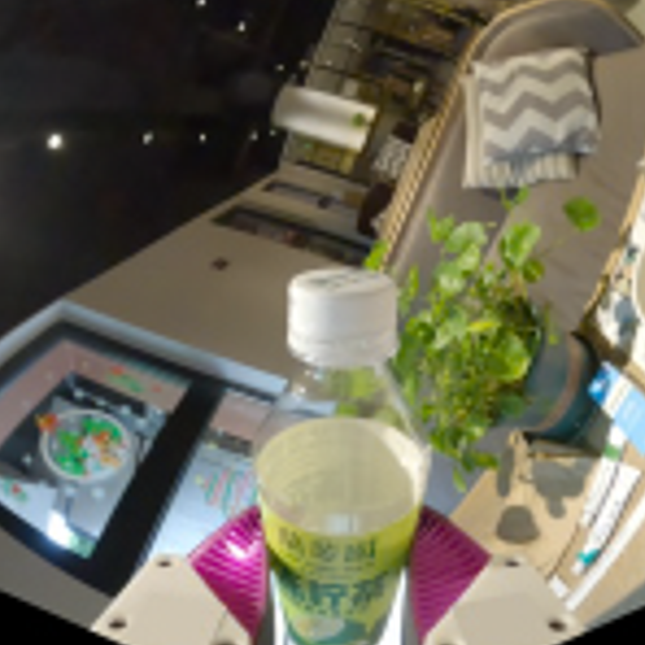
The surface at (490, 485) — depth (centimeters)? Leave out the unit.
48
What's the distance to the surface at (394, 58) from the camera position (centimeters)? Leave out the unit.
476
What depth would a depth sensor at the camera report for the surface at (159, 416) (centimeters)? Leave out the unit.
145
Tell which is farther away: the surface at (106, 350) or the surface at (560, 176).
surface at (106, 350)
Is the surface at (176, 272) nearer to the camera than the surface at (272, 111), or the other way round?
surface at (176, 272)
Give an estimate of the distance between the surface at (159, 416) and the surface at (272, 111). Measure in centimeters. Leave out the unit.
439
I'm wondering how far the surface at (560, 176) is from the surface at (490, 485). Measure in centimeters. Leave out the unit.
87
